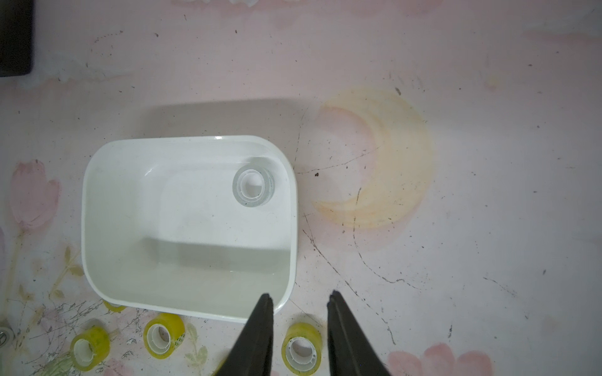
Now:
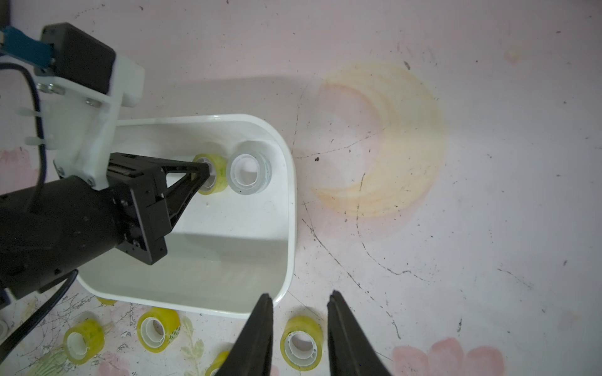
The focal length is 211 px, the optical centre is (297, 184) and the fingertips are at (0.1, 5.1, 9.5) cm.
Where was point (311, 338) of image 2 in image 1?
[311, 344]
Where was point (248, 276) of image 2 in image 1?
[252, 283]
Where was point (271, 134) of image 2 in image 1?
[274, 151]
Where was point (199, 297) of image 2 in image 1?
[205, 303]
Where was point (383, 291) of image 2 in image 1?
[379, 298]
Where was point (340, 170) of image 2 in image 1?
[338, 185]
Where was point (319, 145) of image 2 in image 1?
[318, 161]
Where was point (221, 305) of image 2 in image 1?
[225, 311]
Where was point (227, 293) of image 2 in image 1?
[231, 299]
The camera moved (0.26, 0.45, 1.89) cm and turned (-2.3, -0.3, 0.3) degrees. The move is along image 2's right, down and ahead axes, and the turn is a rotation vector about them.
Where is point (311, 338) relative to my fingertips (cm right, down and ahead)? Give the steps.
Same point in image 1: (311, 344)
Lens distortion: small
Without the rotation = (311, 344) rotated by (2.3, 0.3, -0.3) degrees = (312, 331)
Disparity in y = 331 - 338 = -7 px, too small to triangulate
Depth ≈ 22.1 cm
Right of the camera ≈ 1.5 cm
Down from the camera ≈ 15.1 cm
Offset = (right, down, depth) - fingertips = (1.5, 15.1, 22.1) - (0.1, 5.1, 9.5) = (1.4, 10.0, 12.6) cm
Would the fingertips close on that exact spot? no
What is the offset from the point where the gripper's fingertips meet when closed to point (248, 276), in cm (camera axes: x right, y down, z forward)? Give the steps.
Same point in image 1: (252, 283)
Lens distortion: small
Without the rotation = (252, 283) rotated by (2.3, 0.3, -0.3) degrees = (254, 273)
Disparity in x = 254 - 248 = 6 px, too small to triangulate
Depth ≈ 23.7 cm
Right of the camera ≈ -5.5 cm
Down from the camera ≈ 9.7 cm
Offset = (right, down, depth) - fingertips = (-5.5, 9.7, 23.7) - (0.1, 5.1, 9.5) = (-5.6, 4.6, 14.2) cm
Would the fingertips close on that exact spot? no
